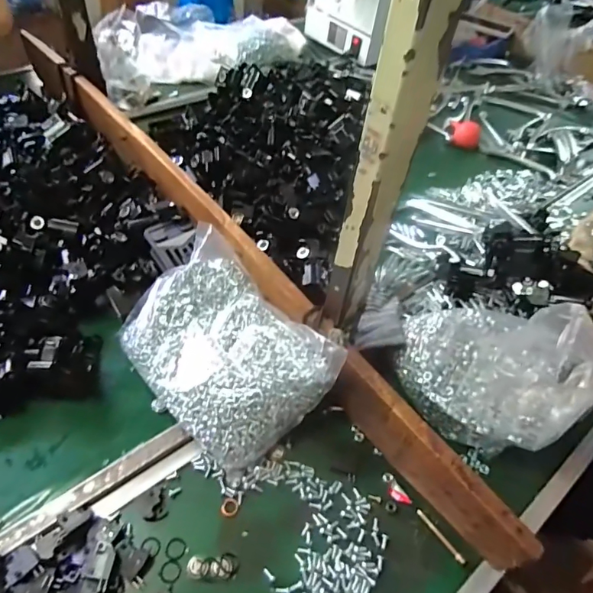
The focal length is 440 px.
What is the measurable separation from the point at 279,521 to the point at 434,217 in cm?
53.2

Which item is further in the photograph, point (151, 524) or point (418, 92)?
point (151, 524)

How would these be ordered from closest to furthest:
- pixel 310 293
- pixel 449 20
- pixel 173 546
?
pixel 449 20, pixel 173 546, pixel 310 293

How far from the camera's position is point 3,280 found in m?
0.524

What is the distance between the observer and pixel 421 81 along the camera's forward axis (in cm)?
27.9

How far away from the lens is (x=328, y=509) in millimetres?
431

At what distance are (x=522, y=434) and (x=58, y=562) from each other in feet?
1.463

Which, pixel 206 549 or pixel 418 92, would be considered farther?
pixel 206 549

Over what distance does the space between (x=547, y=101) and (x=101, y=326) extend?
1191 millimetres

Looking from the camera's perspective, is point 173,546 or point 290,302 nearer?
point 173,546

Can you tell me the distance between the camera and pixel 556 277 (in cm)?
61.7

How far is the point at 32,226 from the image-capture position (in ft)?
1.847

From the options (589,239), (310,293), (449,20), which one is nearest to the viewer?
(449,20)

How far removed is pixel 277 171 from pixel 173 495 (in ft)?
1.678

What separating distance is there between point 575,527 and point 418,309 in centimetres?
84.7

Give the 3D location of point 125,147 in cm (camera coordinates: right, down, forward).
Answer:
(-27.4, -23.9, 70.9)

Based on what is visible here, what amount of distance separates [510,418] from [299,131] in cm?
55.7

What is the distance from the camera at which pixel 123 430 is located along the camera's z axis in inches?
18.77

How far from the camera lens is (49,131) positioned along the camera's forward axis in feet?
2.331

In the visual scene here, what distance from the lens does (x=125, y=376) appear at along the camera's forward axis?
0.515 meters

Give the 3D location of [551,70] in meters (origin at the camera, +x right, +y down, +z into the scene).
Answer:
(0.681, -0.603, 1.182)

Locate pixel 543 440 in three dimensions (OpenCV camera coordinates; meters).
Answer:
(0.246, 0.143, 0.440)

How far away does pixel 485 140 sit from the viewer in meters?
0.932
